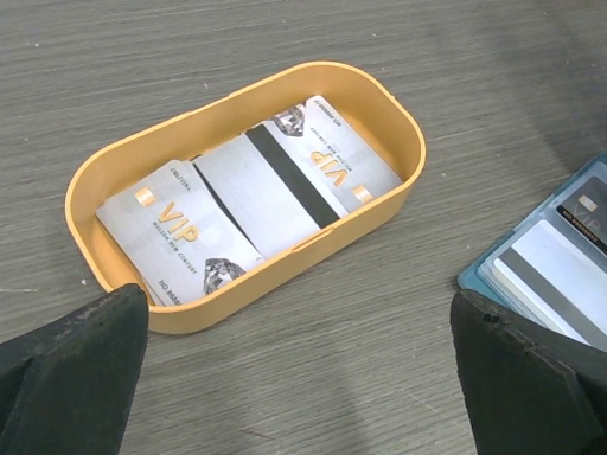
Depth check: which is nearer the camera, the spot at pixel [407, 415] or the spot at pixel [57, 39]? the spot at pixel [407, 415]
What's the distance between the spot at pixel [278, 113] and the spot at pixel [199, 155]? 58 mm
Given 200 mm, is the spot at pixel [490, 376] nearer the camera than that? yes
